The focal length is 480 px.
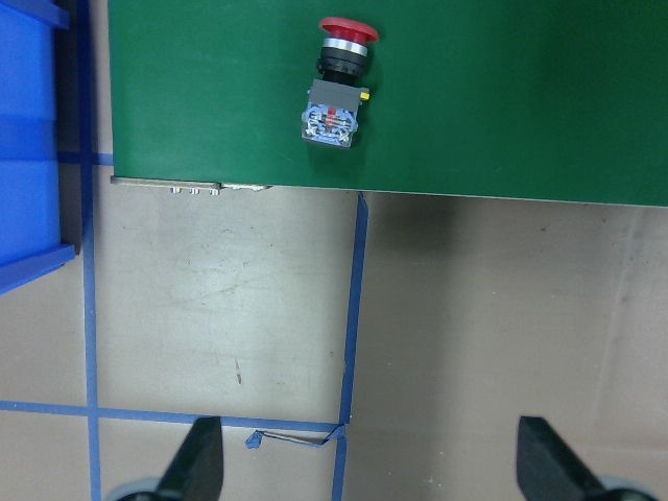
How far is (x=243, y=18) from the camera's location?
1.077ft

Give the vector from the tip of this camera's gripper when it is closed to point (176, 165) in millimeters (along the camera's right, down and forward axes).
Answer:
(-127, -120, 186)

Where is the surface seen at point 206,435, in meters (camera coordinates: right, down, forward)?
(-0.035, 0.049, 0.130)

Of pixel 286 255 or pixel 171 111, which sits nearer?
pixel 171 111

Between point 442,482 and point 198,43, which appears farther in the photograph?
point 442,482

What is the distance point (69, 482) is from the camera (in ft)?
1.568

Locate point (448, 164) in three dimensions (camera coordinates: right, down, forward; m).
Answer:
(0.080, -0.063, 0.347)

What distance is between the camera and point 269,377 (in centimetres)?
45.6

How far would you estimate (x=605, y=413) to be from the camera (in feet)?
1.526

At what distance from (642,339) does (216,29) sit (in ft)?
1.479

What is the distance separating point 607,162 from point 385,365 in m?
0.251

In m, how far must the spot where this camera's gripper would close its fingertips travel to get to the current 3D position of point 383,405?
0.316

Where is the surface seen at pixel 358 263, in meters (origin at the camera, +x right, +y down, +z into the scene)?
(0.020, 0.010, 0.434)

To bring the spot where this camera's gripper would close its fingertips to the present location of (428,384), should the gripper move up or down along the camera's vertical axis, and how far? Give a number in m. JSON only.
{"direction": "down", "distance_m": 0.068}

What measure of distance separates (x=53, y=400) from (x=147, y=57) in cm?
33.4

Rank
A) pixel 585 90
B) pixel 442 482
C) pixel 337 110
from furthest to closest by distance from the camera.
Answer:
pixel 442 482 > pixel 585 90 > pixel 337 110

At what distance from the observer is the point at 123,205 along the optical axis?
42.3 centimetres

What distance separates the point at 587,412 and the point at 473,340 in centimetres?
13.6

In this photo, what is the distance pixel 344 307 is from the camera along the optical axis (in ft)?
1.451

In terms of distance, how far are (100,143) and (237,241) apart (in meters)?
0.141

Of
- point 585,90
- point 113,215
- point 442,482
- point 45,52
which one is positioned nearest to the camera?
point 585,90

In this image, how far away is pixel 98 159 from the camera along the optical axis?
0.414 metres

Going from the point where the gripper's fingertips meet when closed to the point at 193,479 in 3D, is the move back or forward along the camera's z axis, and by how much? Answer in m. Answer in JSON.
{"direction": "back", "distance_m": 0.044}

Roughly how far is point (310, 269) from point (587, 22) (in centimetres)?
28.2

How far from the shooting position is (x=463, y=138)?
1.131ft

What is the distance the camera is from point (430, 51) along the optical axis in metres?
0.334
